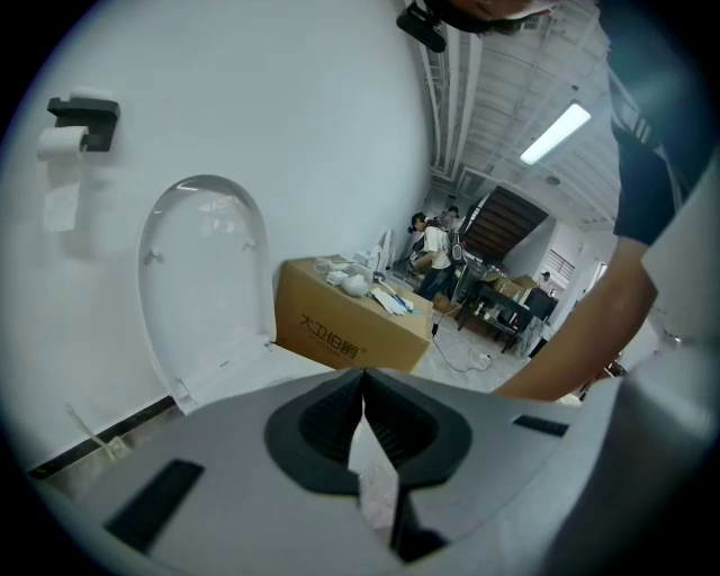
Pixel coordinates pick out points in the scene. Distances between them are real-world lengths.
- What is the Euclidean distance between the spot at (x=494, y=316) and the spot at (x=478, y=234)?
- Looks like 2.20 m.
- So how far away from us is the spot at (x=422, y=171) in this picture?
- About 2.40 m from the camera.
- If I'm looking through this camera, how far away is the spot at (x=494, y=316)?
- Depth: 2.54 m.
- Looking at this photo, would you say the spot at (x=511, y=290) is nearer to the camera than the spot at (x=356, y=308)? True or false?
- false
- Which one is deeper in the image, the spot at (x=440, y=342) or the spot at (x=266, y=213)?
- The spot at (x=440, y=342) is the more distant one.
- What's the depth to the spot at (x=478, y=234)?
- Looks like 3.62 m.
